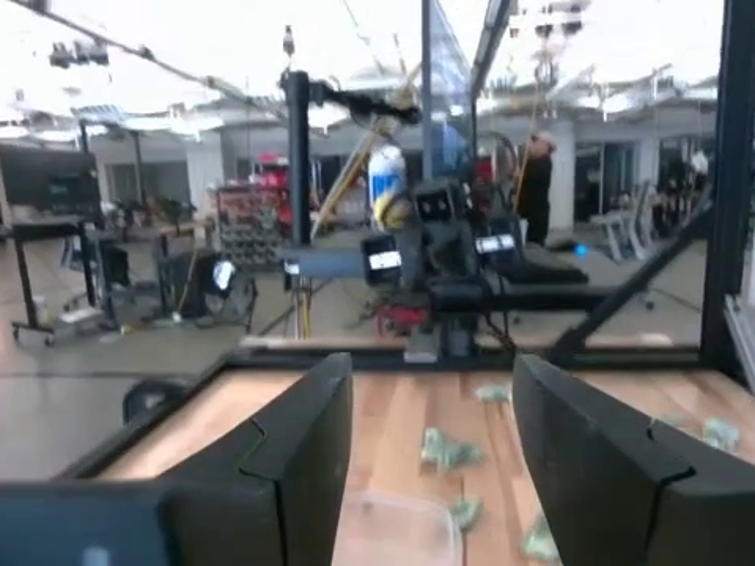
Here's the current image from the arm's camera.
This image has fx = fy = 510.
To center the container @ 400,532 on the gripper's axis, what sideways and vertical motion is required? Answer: Left: 0.1 inches, down: 7.5 inches.
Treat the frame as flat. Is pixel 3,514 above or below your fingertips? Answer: Below.
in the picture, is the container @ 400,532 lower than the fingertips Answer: Yes.
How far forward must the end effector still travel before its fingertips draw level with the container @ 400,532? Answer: Around 5.7 inches.
